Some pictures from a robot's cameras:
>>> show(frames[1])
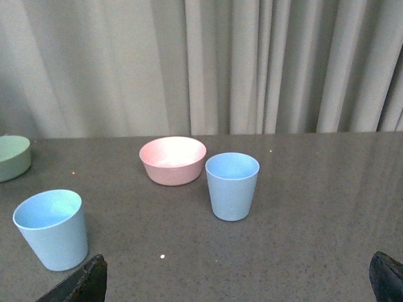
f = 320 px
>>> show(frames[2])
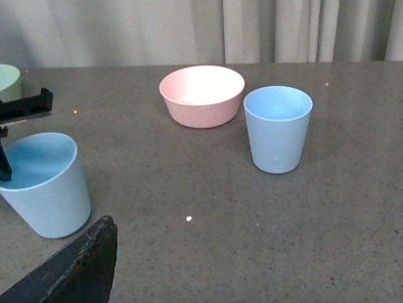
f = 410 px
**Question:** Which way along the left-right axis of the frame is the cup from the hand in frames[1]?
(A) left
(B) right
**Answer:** (A) left

